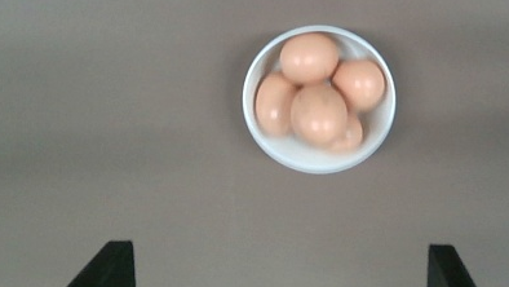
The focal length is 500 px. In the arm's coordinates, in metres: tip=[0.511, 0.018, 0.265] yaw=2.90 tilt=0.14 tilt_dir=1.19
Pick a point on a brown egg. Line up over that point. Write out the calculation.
Brown egg: pixel (308, 54)
Where the gripper would land: (306, 76)
Gap right in the image ≈ 0.002 m
Gap up in the image ≈ 0.018 m
Image right, in the arm's axes = (cos(yaw), sin(yaw)) = (cos(2.90), sin(2.90)) = (-0.971, 0.239)
Image up, in the arm's axes = (-sin(yaw), cos(yaw)) = (-0.239, -0.971)
Move = gap right · image right + gap up · image up = 0.002 · (-0.971, 0.239) + 0.018 · (-0.239, -0.971) = (-0.006, -0.017) m
New position = tip + move = (0.511, 0.018) + (-0.006, -0.017) = (0.505, 0.001) m
Distance to move = √((-0.006)² + (-0.017)²) = 0.018 m
Already lined up (within 0.02 m)? 0.018 < 0.02, so yes
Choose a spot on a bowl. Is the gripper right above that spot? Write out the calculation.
Bowl: pixel (291, 151)
Where the gripper would land: (306, 76)
Gap right in the image ≈ -0.015 m
Gap up in the image ≈ -0.066 m
Image right, in the arm's axes = (cos(yaw), sin(yaw)) = (cos(2.90), sin(2.90)) = (-0.971, 0.239)
Image up, in the arm's axes = (-sin(yaw), cos(yaw)) = (-0.239, -0.971)
Move = gap right · image right + gap up · image up = -0.015 · (-0.971, 0.239) + (-0.066) · (-0.239, -0.971) = (0.030, 0.061) m
New position = tip + move = (0.511, 0.018) + (0.030, 0.061) = (0.541, 0.079) m
Distance to move = √(0.030² + 0.061²) = 0.068 m
Lined up (within 0.02 m)? 0.068 ≥ 0.02, so no
